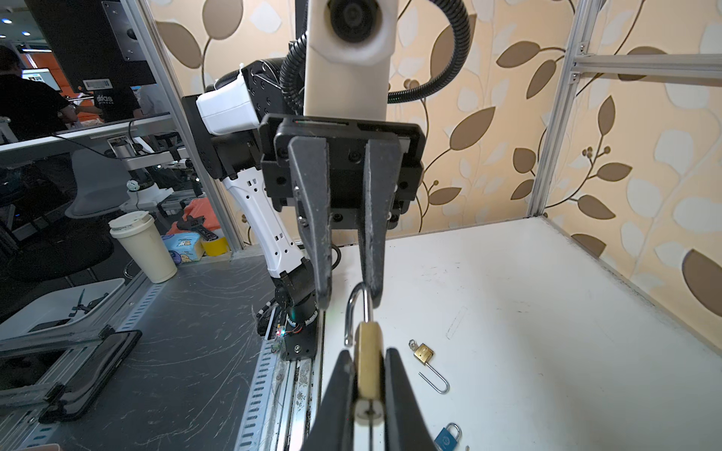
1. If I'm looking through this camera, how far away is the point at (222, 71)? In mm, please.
approximately 616 millimeters
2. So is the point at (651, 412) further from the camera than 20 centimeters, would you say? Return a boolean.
true
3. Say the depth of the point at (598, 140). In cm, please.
approximately 64.9 centimeters
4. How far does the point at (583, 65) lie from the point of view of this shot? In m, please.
approximately 0.646 meters
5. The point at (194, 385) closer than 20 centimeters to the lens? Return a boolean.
false
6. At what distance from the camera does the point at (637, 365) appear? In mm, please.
approximately 441 millimeters
